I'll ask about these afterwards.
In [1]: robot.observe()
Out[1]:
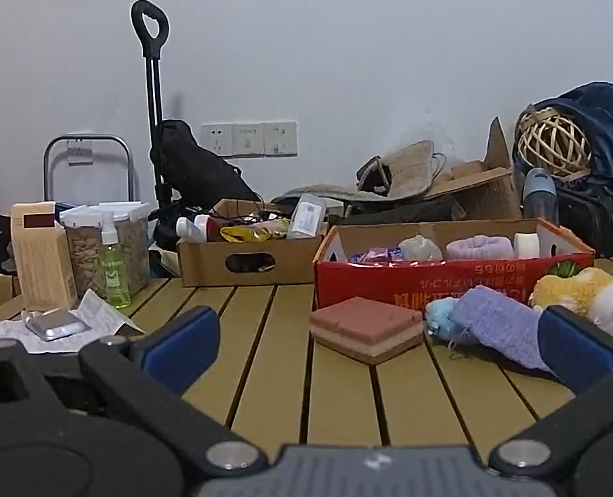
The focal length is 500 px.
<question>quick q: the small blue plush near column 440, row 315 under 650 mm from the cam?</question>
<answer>Yes</answer>
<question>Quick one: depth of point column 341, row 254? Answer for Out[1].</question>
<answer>748 mm</answer>
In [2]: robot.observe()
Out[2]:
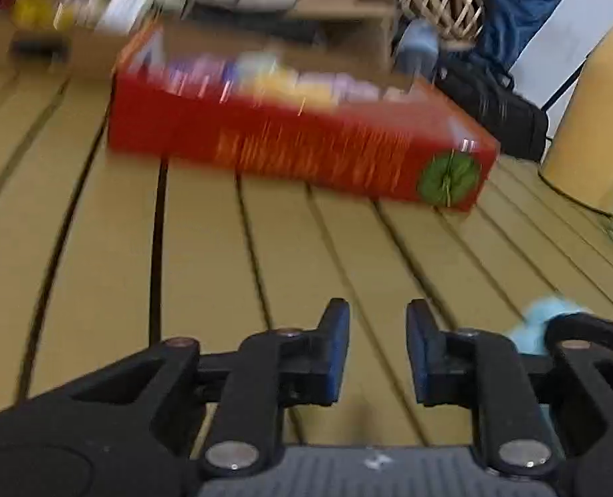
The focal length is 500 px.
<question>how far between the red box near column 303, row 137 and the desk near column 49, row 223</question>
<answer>196 mm</answer>
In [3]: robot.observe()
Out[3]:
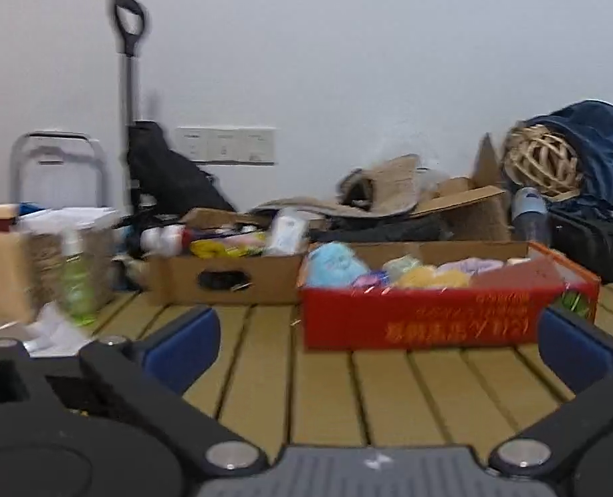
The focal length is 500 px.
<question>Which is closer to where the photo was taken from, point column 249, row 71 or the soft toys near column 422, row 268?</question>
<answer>The soft toys near column 422, row 268</answer>
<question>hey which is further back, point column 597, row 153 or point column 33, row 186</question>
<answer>Point column 33, row 186</answer>
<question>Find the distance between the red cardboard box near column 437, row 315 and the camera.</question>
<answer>494 mm</answer>
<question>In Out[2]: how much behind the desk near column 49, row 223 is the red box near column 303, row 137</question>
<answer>96 mm</answer>
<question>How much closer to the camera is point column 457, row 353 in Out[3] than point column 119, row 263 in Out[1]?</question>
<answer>142 mm</answer>
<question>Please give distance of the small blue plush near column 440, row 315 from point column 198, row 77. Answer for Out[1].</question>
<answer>1023 mm</answer>
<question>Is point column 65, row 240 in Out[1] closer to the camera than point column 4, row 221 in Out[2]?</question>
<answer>No</answer>
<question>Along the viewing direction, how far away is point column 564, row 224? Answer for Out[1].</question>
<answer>861 mm</answer>
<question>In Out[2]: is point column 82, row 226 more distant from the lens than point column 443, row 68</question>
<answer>No</answer>
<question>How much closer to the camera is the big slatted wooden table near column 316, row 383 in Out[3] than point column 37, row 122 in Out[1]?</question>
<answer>849 mm</answer>
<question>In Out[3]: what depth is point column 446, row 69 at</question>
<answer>1172 mm</answer>
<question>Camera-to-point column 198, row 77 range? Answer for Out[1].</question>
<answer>1254 mm</answer>
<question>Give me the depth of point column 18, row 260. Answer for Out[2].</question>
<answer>243 mm</answer>
